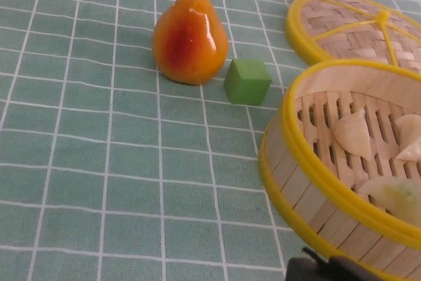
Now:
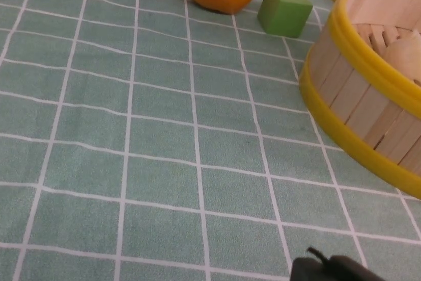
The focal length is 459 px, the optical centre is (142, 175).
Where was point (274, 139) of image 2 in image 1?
[232, 225]
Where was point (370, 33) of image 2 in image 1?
[325, 103]
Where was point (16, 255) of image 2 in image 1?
out of view
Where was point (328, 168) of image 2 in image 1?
[278, 251]
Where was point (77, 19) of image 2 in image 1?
[57, 108]
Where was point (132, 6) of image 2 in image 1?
[107, 86]
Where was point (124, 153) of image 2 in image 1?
[99, 253]
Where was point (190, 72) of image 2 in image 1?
[159, 158]
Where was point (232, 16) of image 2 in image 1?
[200, 87]
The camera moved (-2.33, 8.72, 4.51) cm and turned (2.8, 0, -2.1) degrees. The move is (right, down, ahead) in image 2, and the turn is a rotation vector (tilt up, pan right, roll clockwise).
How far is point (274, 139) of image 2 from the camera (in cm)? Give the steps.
In image 1: (232, 225)
Lens distortion: small
Corrected for the turn = (232, 225) rotated by (-2.8, 0, 2.1) degrees = (230, 251)
Parallax in y = 251 − 139 = 112 px
Pixels from centre = 251 − 175 = 76 px
Depth = (focal length × move down − pixels from centre × move ahead) ÷ parallax = (459 × 8.72 − 76 × 4.51) ÷ 112 = (4002.48 − 342.76) ÷ 112 = 3659.72 ÷ 112 = 32.7 cm
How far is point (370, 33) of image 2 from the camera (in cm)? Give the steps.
In image 1: (325, 103)
Lens distortion: small
Corrected for the turn = (325, 103) rotated by (-2.8, 0, 2.1) degrees = (326, 133)
Parallax in y = 133 − 33 = 100 px
Pixels from centre = 133 − 175 = -42 px
Depth = (focal length × move down − pixels from centre × move ahead) ÷ parallax = (459 × 8.72 − (-42) × 4.51) ÷ 100 = (4002.48 − (-189.42)) ÷ 100 = 4191.9 ÷ 100 = 41.9 cm
